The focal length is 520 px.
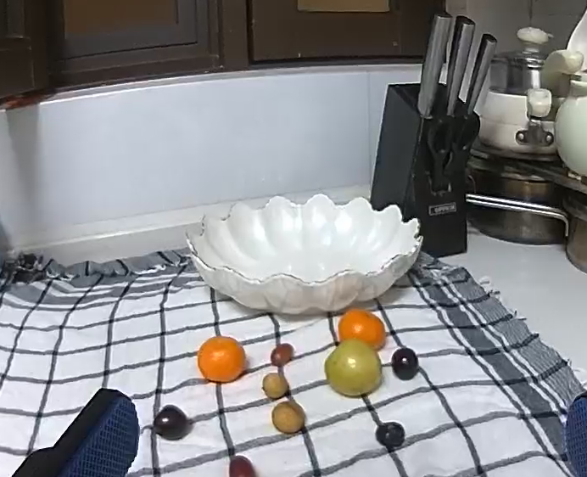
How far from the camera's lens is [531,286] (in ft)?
1.965

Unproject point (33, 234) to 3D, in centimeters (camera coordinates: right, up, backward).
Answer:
(-39.3, 0.5, -72.0)

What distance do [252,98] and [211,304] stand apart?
0.316m

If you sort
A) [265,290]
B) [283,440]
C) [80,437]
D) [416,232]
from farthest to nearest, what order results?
1. [416,232]
2. [265,290]
3. [283,440]
4. [80,437]

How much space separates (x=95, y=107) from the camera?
0.688 m

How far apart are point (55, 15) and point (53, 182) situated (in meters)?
0.296

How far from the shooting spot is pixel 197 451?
0.377 meters

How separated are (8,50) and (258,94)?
1.202ft

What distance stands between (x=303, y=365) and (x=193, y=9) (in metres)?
0.632

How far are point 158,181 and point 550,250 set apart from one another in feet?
1.922

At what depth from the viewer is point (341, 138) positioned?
81.2 centimetres

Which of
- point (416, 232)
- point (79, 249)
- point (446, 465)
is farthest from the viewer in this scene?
point (79, 249)

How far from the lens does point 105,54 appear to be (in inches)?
31.56

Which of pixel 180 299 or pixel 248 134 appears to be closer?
pixel 180 299

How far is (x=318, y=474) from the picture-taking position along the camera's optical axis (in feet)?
1.146

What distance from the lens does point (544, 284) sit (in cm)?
60.2

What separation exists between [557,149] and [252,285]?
16.79 inches

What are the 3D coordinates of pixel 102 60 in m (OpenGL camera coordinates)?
(-0.326, 0.294, -0.802)

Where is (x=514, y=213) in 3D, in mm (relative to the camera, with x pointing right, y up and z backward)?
(321, 37, -715)

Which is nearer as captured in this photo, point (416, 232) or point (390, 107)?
point (416, 232)

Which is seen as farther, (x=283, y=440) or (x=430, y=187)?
(x=430, y=187)

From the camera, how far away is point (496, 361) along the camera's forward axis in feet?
1.504

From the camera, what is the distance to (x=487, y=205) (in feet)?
2.297
